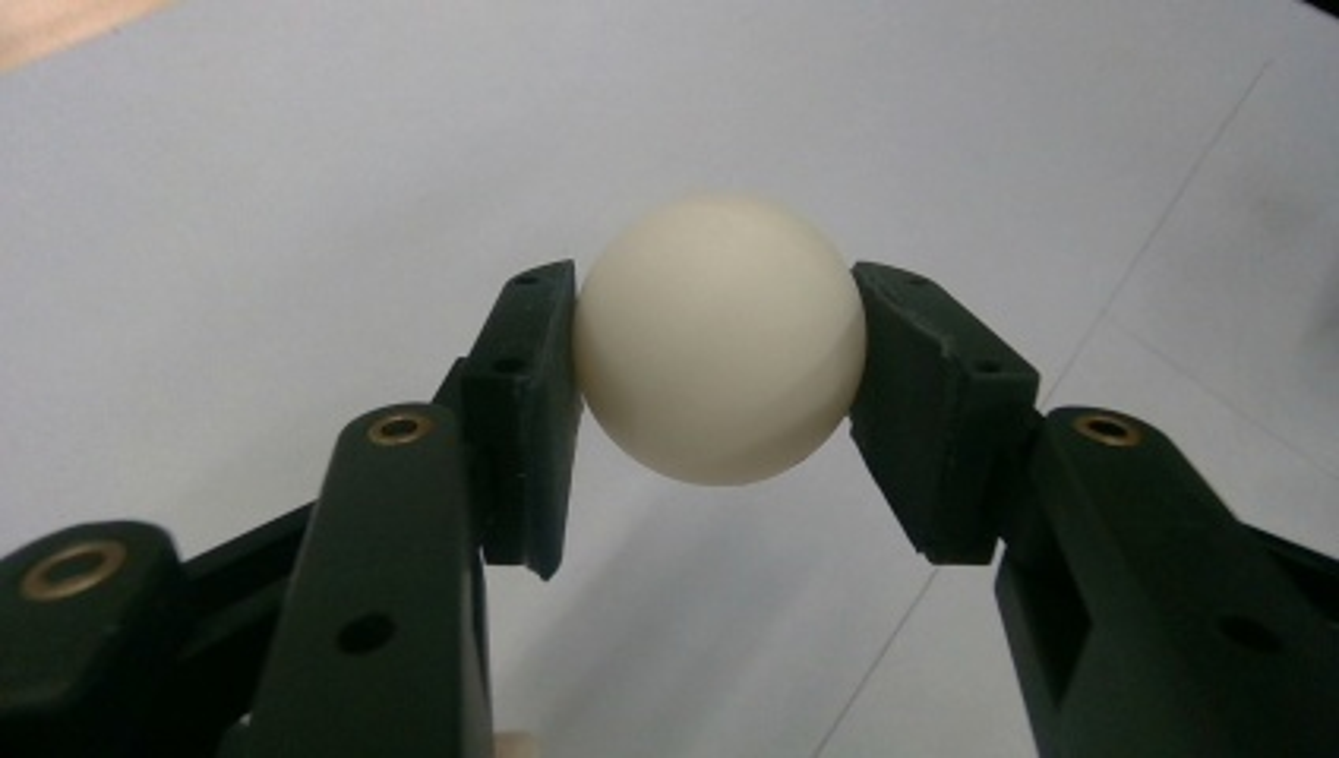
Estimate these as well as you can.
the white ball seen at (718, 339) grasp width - 4.3cm.
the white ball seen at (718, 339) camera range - 9.7cm.
